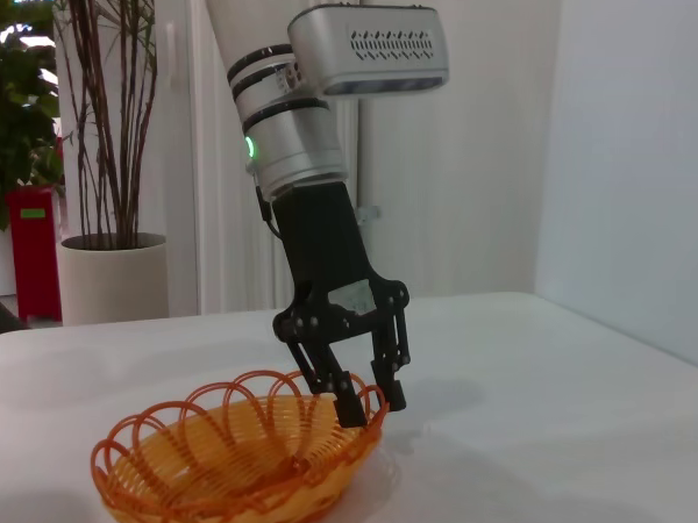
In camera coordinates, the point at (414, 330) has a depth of 677mm.
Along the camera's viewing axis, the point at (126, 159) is 2001mm out.
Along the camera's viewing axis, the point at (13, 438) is 456mm out.
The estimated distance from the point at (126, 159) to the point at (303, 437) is 1726mm.
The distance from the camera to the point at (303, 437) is 429mm.
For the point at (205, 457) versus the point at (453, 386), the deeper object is the point at (453, 386).
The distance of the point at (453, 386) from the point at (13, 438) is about 305mm.
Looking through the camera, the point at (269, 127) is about 368mm away.
